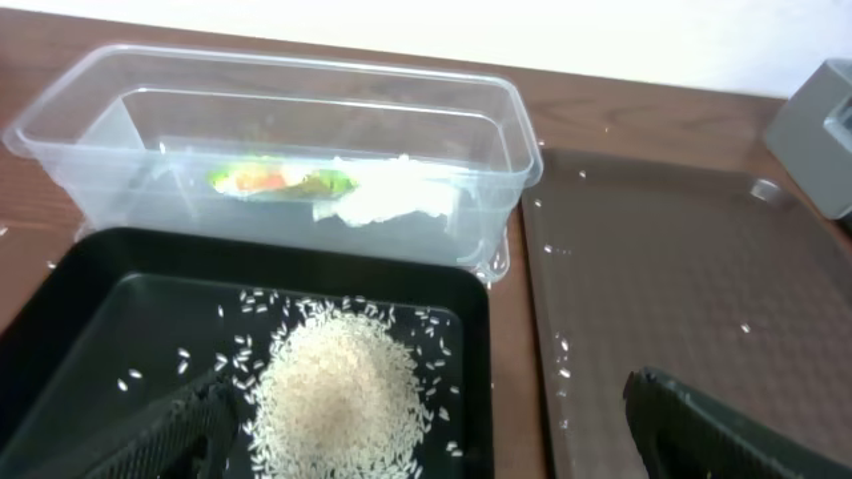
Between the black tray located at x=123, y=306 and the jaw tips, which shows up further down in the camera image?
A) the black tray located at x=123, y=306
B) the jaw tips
B)
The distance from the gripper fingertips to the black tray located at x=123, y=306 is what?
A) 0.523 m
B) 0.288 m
B)
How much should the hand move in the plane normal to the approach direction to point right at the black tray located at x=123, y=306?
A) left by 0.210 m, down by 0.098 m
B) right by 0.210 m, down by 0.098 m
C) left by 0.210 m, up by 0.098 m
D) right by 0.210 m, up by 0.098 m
A)
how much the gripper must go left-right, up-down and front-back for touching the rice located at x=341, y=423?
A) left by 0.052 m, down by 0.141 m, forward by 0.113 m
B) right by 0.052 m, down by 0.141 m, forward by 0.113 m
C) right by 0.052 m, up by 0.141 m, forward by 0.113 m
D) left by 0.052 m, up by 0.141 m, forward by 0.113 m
A)
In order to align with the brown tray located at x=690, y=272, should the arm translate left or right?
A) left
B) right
B)
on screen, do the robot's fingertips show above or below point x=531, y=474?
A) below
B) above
B)
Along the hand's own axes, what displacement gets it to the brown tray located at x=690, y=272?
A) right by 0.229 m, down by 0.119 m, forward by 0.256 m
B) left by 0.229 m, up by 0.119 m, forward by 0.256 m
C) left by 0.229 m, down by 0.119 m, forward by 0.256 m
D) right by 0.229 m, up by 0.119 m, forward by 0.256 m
A)
